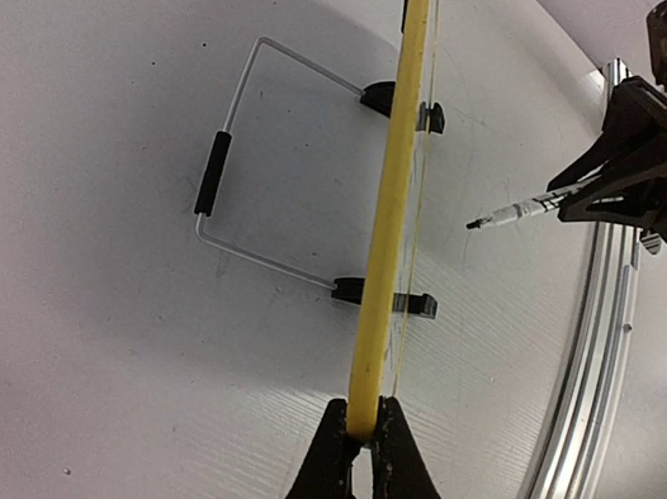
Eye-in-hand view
### Is the closest approach of the TCP's axis to the black grip within 2 inches? (yes/no)
no

### Along the gripper's pointing direction, how far is the fingertip plane from the black grip?
6.8 inches

